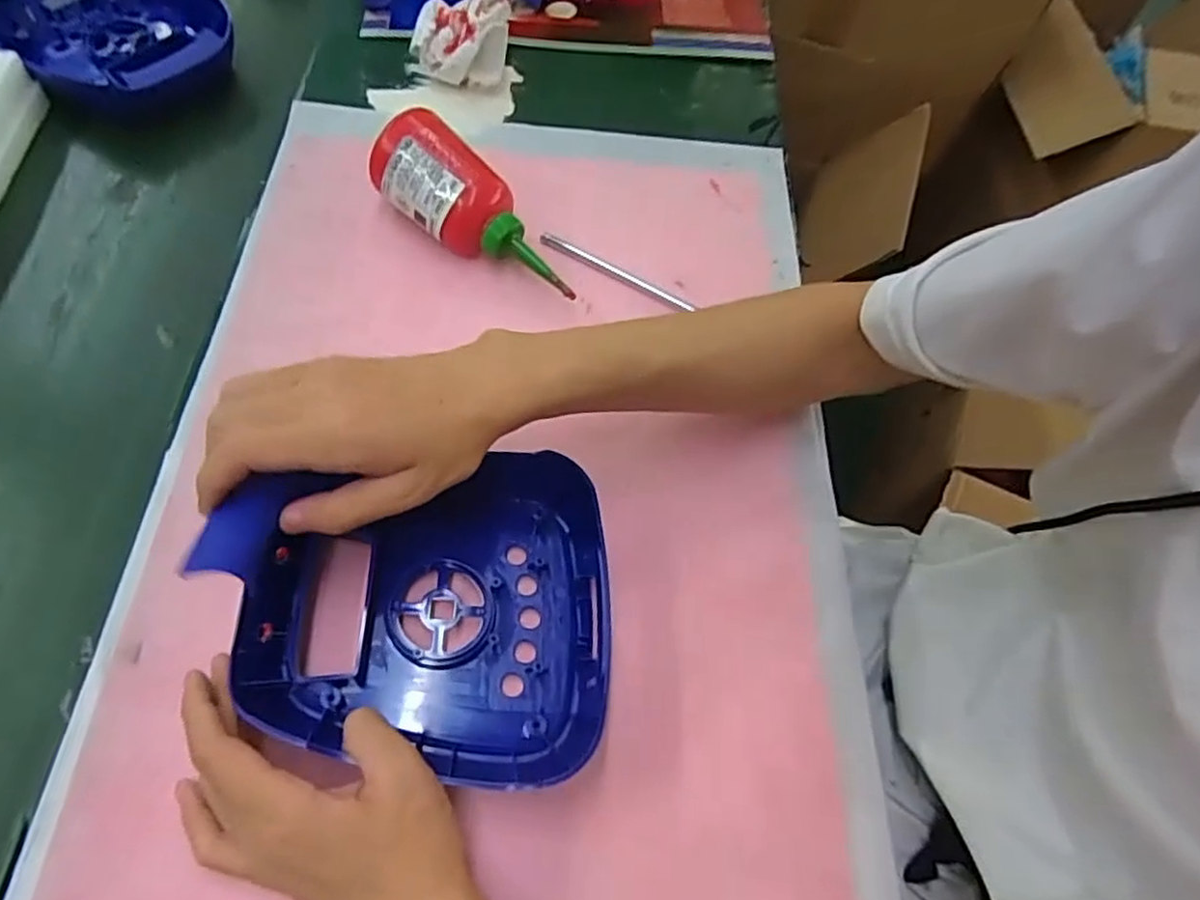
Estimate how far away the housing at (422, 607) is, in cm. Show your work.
Opposite edges: (237, 619), (611, 619)
Physical size ≈ 19.2 cm
Apparent size = 611 - 237 = 374 px
Focal length ≈ 680 px
Distance = focal length × physical size / apparent size = 680 × 19.2 / 374 = 34.9 cm
